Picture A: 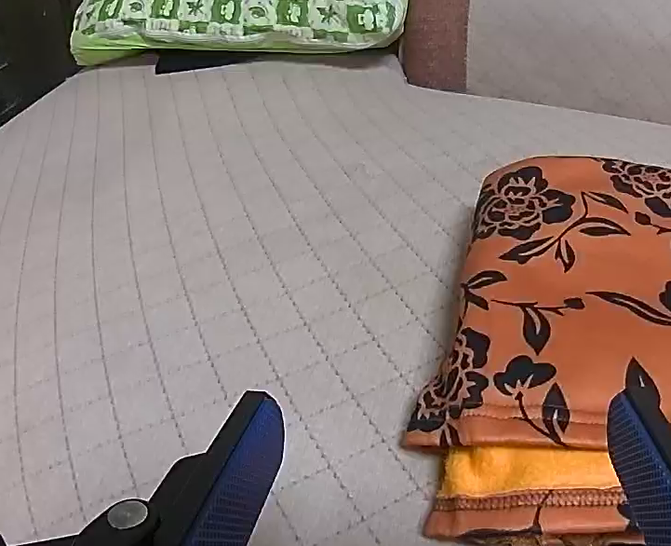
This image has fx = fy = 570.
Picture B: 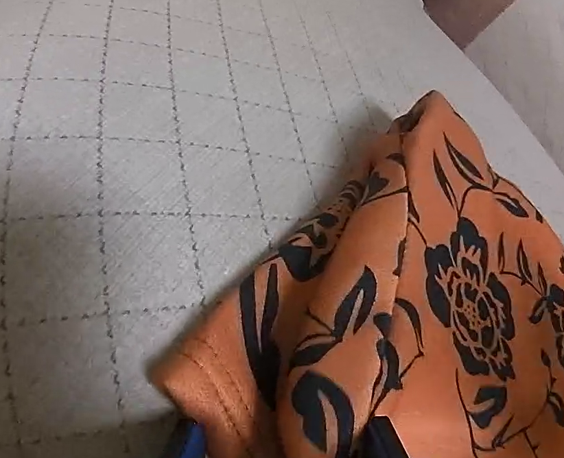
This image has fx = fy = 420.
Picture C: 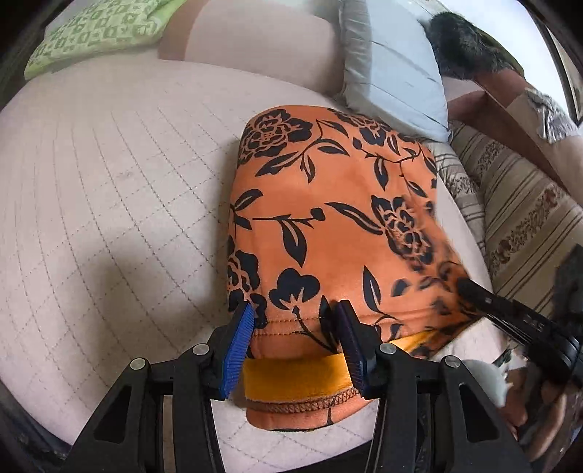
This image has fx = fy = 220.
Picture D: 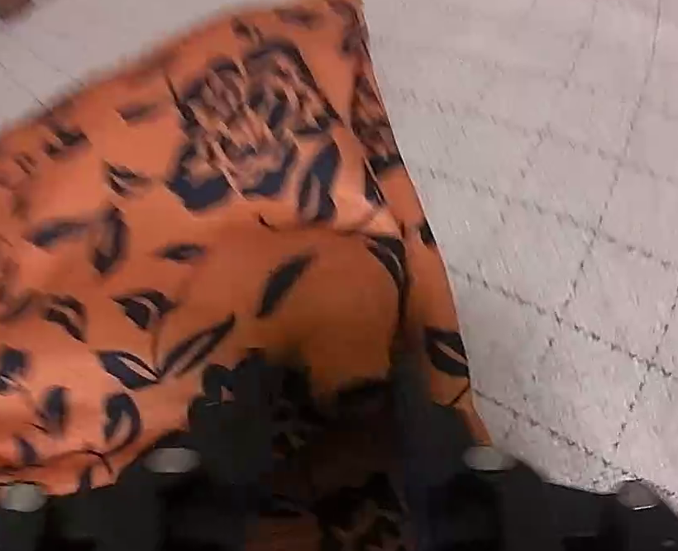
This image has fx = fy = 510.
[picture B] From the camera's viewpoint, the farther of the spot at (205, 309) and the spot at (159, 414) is the spot at (205, 309).
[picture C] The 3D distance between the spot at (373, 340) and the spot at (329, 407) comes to 5 centimetres.
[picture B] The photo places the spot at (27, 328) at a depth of 11 centimetres.
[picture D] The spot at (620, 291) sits 16 centimetres from the camera.
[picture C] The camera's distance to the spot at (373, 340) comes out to 8 centimetres.
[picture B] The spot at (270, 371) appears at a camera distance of 13 centimetres.
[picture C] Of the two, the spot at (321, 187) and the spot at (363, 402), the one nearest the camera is the spot at (363, 402).
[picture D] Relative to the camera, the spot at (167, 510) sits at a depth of 7 centimetres.
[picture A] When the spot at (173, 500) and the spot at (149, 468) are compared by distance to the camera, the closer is the spot at (173, 500).
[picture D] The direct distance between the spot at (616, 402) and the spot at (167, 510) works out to 14 centimetres.
